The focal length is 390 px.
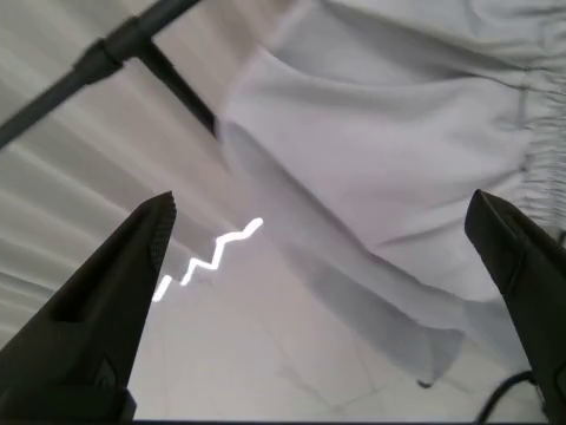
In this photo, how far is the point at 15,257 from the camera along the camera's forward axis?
139.1cm

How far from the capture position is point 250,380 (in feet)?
4.58

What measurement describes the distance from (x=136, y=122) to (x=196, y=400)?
3.442 feet

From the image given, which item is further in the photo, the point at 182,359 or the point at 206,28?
the point at 182,359

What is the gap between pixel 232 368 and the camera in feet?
4.79

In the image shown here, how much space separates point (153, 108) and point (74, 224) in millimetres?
559

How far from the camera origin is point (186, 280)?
181.3 cm

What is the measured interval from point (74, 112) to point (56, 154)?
0.16 m

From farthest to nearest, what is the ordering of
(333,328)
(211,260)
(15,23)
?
(211,260) > (333,328) > (15,23)

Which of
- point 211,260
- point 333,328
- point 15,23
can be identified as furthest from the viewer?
point 211,260

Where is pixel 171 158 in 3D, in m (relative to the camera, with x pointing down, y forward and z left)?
(-0.186, 1.340, 0.386)

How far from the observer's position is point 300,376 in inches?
51.91

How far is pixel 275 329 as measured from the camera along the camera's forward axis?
4.780 ft

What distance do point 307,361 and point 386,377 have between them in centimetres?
28.3

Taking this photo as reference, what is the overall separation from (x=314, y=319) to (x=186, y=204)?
66.5 centimetres

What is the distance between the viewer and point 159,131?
124.5 centimetres

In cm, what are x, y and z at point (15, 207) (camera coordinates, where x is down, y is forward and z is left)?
(-1.7, 126.2, 87.9)

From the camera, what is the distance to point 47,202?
1.29 m

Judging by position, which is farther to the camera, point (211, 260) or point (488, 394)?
point (211, 260)

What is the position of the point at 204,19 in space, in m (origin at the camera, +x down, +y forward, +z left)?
(-0.511, 1.011, 0.206)

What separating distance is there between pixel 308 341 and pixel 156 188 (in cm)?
79.1

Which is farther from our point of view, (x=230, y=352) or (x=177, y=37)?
(x=230, y=352)

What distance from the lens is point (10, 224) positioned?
4.268ft
